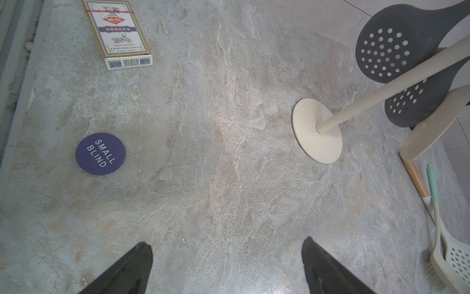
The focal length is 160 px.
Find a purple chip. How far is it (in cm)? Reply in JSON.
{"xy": [100, 153], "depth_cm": 18.9}
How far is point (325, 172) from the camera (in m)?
0.32
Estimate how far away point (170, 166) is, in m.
0.21
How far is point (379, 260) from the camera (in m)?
0.32
